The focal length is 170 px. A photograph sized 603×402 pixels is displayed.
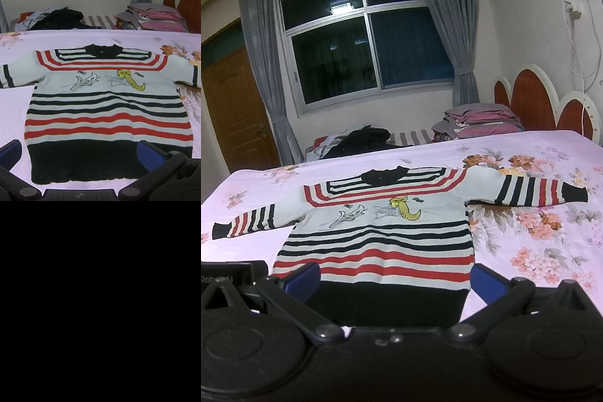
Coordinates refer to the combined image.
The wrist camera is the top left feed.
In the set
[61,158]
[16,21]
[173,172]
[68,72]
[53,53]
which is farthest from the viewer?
[16,21]

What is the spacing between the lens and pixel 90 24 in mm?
1763

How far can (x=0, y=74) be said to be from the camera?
1.775ft

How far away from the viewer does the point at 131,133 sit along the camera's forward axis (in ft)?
1.283

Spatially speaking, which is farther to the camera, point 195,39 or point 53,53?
point 195,39

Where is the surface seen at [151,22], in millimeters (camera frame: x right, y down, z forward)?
(426, -620, 1260)

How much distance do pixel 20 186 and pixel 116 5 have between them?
2.324 meters

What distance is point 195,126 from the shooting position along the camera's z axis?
42.6 cm

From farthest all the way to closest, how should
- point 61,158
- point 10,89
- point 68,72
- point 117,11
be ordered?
point 117,11 → point 68,72 → point 10,89 → point 61,158

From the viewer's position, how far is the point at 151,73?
587 millimetres

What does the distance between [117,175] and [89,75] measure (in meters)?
0.337

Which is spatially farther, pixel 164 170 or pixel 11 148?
pixel 11 148

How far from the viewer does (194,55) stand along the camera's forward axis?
72.8cm

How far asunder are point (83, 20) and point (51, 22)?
0.559m

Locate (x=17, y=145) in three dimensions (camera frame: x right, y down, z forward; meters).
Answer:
(-0.064, 0.035, 0.123)

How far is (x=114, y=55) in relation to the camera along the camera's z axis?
0.671m

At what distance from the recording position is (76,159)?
1.121ft

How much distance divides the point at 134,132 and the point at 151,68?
1.002ft

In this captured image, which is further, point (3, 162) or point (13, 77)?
point (13, 77)

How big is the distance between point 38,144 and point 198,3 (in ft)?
5.774

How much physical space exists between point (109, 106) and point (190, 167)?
36.2 cm

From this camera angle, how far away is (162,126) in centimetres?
41.8

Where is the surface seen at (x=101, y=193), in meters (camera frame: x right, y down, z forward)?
(0.001, 0.036, 0.061)
